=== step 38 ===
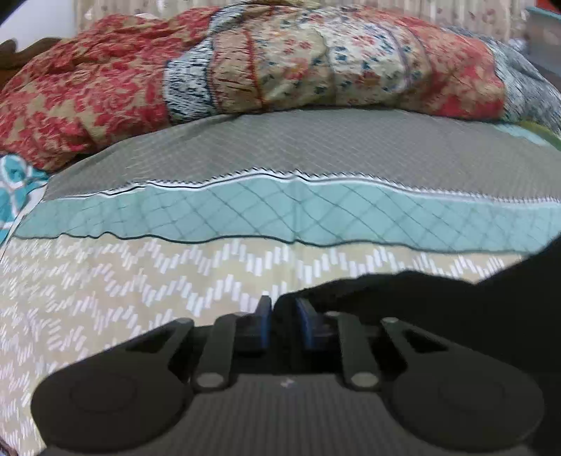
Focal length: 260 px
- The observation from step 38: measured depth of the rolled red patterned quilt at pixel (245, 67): 31.5 cm.
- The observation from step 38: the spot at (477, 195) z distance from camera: 23.1 cm.
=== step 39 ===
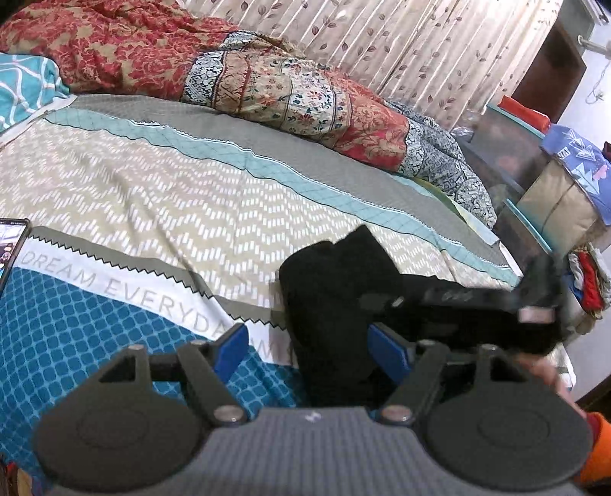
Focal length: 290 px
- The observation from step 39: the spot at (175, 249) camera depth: 25.2 cm.
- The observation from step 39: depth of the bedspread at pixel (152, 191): 29.6 cm.
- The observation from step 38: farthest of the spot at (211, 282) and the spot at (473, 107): The spot at (473, 107).
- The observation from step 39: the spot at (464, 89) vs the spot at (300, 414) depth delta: 110.2 cm.
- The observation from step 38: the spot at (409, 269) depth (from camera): 17.3 cm.
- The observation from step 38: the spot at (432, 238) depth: 19.7 cm.
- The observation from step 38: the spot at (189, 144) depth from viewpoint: 31.4 cm.
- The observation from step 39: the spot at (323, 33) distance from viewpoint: 95.2 cm.
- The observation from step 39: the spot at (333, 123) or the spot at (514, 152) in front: The spot at (333, 123).
